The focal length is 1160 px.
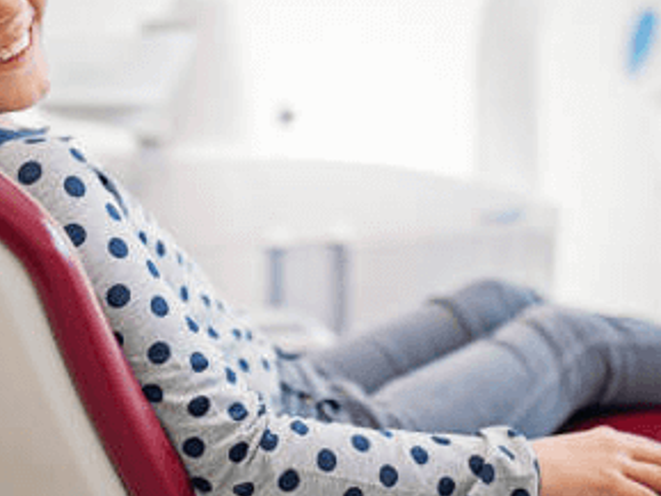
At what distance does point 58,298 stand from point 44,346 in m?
0.03

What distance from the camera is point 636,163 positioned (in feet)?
9.05

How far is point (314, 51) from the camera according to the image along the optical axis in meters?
2.39

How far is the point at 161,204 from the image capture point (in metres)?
1.74

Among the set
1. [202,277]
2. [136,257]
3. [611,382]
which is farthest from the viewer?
[611,382]

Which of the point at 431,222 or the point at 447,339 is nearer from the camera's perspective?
the point at 447,339

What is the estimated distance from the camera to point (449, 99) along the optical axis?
2.49m

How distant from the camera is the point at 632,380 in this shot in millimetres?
1216

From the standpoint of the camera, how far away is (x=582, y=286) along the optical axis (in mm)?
2791

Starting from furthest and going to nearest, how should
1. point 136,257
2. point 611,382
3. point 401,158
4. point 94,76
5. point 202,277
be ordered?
1. point 401,158
2. point 94,76
3. point 611,382
4. point 202,277
5. point 136,257

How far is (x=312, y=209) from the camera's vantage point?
5.99 feet

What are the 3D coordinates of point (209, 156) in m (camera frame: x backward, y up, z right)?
(-1.76, 0.14, -0.18)

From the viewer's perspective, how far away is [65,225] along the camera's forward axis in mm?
791

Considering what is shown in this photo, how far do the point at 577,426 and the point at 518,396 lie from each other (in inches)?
5.1

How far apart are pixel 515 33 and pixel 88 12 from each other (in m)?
0.84

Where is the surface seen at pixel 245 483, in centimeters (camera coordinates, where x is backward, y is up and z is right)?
(-81, -16, -6)

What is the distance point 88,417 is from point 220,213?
1.06m

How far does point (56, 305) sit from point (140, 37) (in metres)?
1.15

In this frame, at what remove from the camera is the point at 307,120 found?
7.91ft

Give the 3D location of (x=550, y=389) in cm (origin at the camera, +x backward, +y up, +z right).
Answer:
(-116, -14, 22)

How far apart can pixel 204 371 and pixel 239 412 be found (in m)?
0.04

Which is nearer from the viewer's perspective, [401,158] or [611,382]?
[611,382]

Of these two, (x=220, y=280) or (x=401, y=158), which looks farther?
(x=401, y=158)
